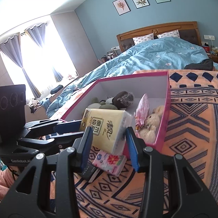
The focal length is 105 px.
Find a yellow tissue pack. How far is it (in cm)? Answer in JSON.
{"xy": [106, 127], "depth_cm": 12.3}
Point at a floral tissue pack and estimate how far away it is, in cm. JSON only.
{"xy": [111, 162], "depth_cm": 22.0}
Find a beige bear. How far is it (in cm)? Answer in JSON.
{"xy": [152, 122], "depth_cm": 23.5}
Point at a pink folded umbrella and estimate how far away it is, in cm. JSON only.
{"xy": [143, 105], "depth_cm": 27.5}
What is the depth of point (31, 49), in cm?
174.8
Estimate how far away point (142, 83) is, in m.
0.35
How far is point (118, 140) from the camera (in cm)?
11.1
